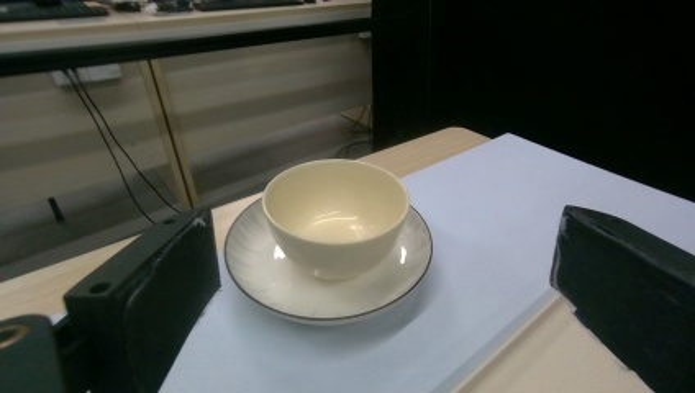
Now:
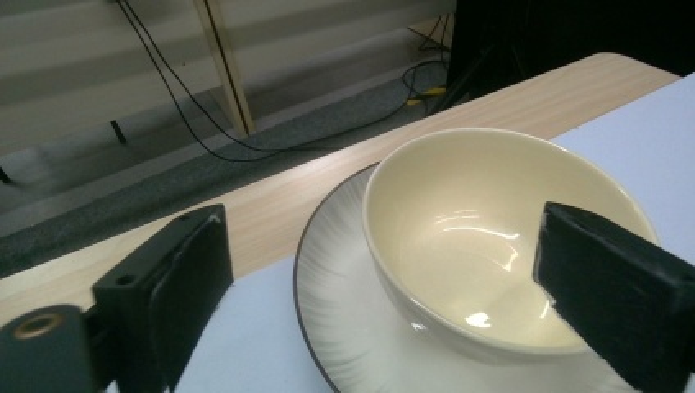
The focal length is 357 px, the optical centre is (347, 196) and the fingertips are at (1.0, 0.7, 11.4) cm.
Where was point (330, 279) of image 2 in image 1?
[249, 253]
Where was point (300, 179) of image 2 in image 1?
[233, 210]
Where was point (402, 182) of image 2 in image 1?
[290, 190]
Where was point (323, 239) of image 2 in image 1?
[245, 230]
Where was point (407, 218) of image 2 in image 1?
[296, 214]
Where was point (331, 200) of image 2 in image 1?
[251, 209]
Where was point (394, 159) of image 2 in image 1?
[285, 175]
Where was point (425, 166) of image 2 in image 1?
[305, 181]
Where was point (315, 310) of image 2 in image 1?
[239, 266]
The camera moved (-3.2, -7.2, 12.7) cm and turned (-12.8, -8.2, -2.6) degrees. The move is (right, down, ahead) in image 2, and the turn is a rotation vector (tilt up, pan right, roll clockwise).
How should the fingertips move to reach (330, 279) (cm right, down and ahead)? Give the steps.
Match in image 1: (249, 253)
Lens distortion: small
Without the rotation = (249, 253) rotated by (12.8, 8.2, 2.6) degrees = (302, 169)
Disparity in y = 169 − 279 = -110 px
Pixels from centre = 169 − 196 = -27 px
Depth = (focal length × move down − pixels from centre × move ahead) / disparity = (357 × (-7.2) − (-27) × 12.7) / (-110) = (-2570.4 − (-342.9)) / (-110) = -2227.5 / (-110) = 20.2 cm
Right of the camera = (x − centre x) × depth / focal length = (330 − 347) × 20.2 / 357 = -1.0 cm
Down from the camera = (y − centre y) × depth / focal length = (279 − 196) × 20.2 / 357 = 4.7 cm
Offset = (right, down, depth) − fingertips = (-1.0, 4.7, 20.2) − (1.0, 0.7, 11.4) = (-2.0, 4.0, 8.8) cm
Between the fingers? no
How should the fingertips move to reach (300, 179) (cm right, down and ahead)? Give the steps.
Match in image 1: (233, 210)
Lens distortion: small
Without the rotation = (233, 210) rotated by (12.8, 8.2, 2.6) degrees = (287, 126)
Disparity in y = 126 − 179 = -53 px
Pixels from centre = 126 − 196 = -70 px
Depth = (focal length × move down − pixels from centre × move ahead) / disparity = (357 × (-7.2) − (-70) × 12.7) / (-53) = (-2570.4 − (-889)) / (-53) = -1681.4 / (-53) = 31.7 cm
Right of the camera = (x − centre x) × depth / focal length = (300 − 347) × 31.7 / 357 = -4.2 cm
Down from the camera = (y − centre y) × depth / focal length = (179 − 196) × 31.7 / 357 = -1.5 cm
Offset = (right, down, depth) − fingertips = (-4.2, -1.5, 31.7) − (1.0, 0.7, 11.4) = (-5.2, -2.2, 20.3) cm
Between the fingers? no
